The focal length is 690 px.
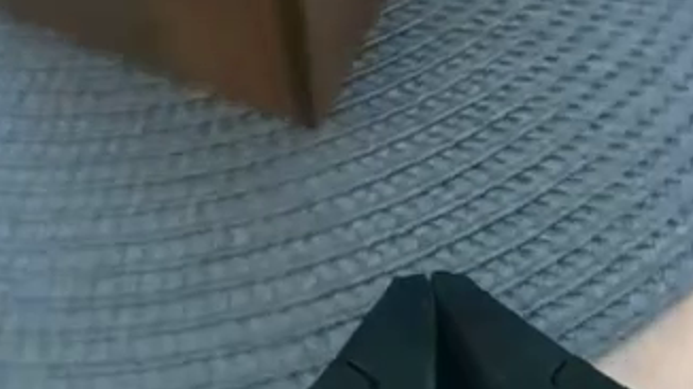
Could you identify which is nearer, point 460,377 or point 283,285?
point 460,377

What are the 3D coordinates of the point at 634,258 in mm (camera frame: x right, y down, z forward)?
(46, 10, 111)

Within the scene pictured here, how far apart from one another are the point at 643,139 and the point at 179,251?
0.267ft

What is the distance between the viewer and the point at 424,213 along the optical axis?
0.373 ft

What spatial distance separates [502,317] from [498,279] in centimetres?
2.3

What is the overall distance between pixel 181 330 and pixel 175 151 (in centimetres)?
3.1

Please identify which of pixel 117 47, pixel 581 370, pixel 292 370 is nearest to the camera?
pixel 581 370

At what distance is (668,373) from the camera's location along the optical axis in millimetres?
103

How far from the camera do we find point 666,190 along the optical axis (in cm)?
11.5

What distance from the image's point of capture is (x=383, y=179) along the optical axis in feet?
0.38

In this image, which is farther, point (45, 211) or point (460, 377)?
point (45, 211)

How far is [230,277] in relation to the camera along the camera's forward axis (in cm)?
10.9

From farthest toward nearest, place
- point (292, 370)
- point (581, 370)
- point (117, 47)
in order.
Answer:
1. point (117, 47)
2. point (292, 370)
3. point (581, 370)

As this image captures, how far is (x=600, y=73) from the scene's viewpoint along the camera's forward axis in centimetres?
12.5

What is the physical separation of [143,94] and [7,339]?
0.152ft

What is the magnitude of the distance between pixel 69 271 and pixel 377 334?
5.5 cm

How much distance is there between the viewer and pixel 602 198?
11.5 cm

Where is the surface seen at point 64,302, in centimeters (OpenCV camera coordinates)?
(-4.4, 1.7, 10.7)

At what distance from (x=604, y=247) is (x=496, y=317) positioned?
0.03 m

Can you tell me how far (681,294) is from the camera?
10.8 centimetres

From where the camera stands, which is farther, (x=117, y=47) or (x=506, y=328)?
(x=117, y=47)

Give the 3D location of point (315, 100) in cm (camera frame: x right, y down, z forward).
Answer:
(-0.5, -1.6, 11.5)

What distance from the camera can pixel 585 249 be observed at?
11.1 cm
